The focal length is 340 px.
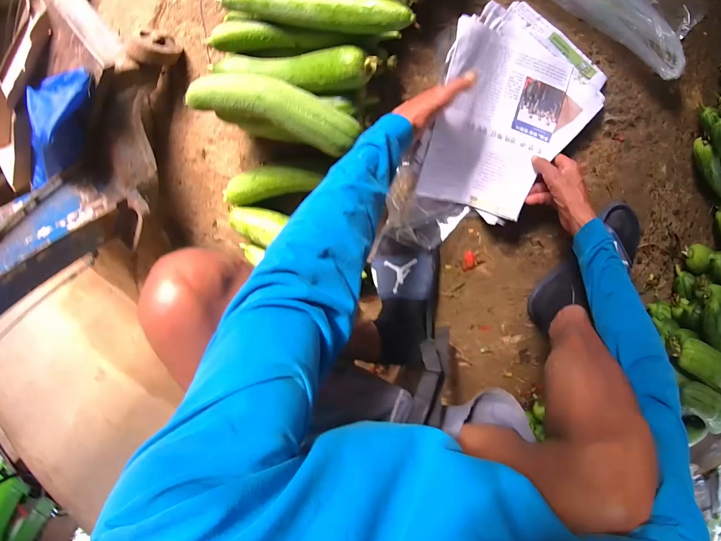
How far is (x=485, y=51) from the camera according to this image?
39.6 cm

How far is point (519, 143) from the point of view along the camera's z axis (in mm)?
462

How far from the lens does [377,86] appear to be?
475mm

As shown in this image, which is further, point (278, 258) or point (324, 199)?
point (324, 199)

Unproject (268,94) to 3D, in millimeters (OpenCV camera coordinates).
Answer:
(-123, -224, 389)

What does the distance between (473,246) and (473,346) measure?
0.744ft

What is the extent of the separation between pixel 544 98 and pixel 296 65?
373mm

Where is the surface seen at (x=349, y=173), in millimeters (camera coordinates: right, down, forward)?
(-12, -100, 346)

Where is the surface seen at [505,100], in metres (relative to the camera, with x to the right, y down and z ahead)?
(0.213, -0.259, 0.440)

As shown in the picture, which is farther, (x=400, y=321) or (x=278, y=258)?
(x=400, y=321)

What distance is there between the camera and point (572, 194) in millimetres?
386

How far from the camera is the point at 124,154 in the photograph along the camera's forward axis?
1.731ft

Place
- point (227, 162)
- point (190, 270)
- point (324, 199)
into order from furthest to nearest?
point (227, 162), point (324, 199), point (190, 270)

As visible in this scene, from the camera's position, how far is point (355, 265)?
332mm

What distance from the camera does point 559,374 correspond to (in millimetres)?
291

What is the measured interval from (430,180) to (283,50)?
0.303 meters

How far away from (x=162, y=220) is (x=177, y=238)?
6.3 cm

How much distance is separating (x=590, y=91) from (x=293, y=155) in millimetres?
547

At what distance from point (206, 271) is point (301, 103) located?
24.2cm

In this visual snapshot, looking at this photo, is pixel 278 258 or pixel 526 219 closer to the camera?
pixel 278 258

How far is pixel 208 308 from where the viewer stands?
0.944 ft

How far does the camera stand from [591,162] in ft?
1.453

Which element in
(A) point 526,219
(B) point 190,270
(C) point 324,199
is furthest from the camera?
(A) point 526,219
